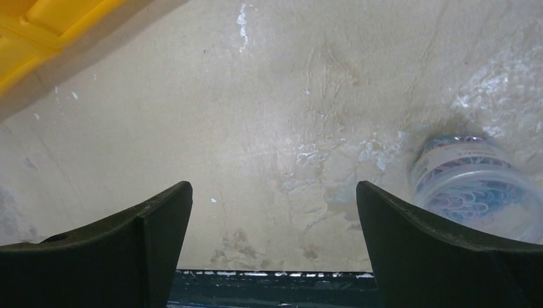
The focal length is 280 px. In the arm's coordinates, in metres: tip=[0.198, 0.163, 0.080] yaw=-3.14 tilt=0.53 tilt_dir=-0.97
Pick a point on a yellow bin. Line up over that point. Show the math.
Yellow bin: pixel (42, 24)
Going straight down, the gripper lands at: (304, 137)
Gap right in the picture: about -0.167 m
Gap up in the picture: about 0.078 m
Picture right, in the arm's axes = (cos(yaw), sin(yaw)) = (cos(-3.14), sin(-3.14)) = (-1.000, -0.002)
Picture up, in the arm's axes = (-sin(yaw), cos(yaw)) = (0.002, -1.000)
Move = gap right * picture right + gap up * picture up = -0.167 * (-1.000, -0.002) + 0.078 * (0.002, -1.000) = (0.167, -0.078) m
Goal = tip + move = (0.198, 0.163) + (0.167, -0.078) = (0.365, 0.085) m
Length of the move = sqrt(0.167^2 + (-0.078)^2) = 0.184 m
Lined up already (within 0.02 m)? 0.184 >= 0.02, so no
